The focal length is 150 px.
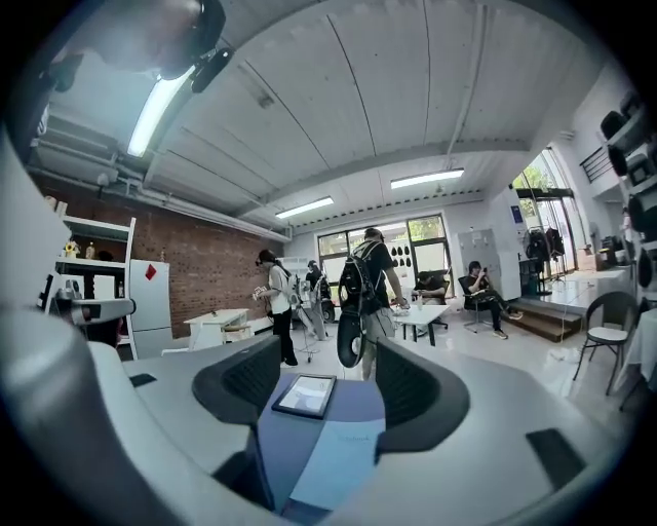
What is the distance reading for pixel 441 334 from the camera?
2.308 metres

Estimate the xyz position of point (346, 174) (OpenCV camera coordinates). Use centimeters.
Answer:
(36.1, -138.5, 228.3)

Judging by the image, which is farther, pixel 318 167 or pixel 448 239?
pixel 448 239

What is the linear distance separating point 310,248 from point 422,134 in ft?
13.431

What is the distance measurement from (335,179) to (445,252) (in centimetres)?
344.4

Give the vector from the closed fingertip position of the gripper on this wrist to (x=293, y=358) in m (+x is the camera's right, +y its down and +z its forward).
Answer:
(-0.452, 1.402, 1.964)

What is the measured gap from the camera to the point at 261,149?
71.07 inches

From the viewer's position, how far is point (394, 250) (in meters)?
4.116

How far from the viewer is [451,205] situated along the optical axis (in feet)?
10.946

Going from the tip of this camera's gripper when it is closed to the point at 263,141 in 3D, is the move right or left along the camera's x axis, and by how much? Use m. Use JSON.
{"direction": "left", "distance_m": 0.789}

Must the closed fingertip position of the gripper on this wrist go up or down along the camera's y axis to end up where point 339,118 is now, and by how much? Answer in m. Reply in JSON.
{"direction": "up", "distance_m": 1.736}

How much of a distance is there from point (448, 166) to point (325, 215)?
315.7 centimetres

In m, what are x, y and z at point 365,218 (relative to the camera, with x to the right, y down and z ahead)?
(1.173, -1.179, 4.162)

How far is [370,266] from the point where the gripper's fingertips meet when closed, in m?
1.220

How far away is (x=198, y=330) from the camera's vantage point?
39.42 inches

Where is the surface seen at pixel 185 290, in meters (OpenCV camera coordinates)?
(-2.535, 0.544, 2.255)

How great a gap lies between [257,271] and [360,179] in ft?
11.192

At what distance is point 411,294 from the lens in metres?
3.221

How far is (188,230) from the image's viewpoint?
2436mm

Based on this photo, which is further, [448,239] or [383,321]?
[448,239]

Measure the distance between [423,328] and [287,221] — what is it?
4.306 m

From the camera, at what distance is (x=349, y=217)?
4336 mm

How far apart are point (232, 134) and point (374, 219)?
383.4 centimetres

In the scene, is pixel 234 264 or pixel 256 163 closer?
pixel 256 163

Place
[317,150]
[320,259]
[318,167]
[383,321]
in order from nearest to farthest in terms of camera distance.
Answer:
1. [383,321]
2. [317,150]
3. [318,167]
4. [320,259]

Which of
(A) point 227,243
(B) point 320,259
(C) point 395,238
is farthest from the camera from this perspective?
(B) point 320,259

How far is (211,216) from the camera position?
264.8cm
